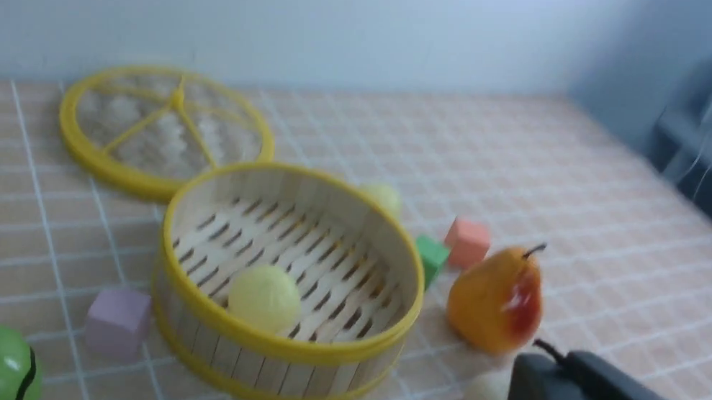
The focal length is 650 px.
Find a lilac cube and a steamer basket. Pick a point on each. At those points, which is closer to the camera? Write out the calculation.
Lilac cube: pixel (120, 308), depth ≈ 46.6 cm
Steamer basket: pixel (258, 214), depth ≈ 60.2 cm
Compare the depths: 46.6 < 60.2
Closer: lilac cube
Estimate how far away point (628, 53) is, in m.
1.11
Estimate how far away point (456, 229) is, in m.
0.67
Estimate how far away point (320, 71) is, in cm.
86.2
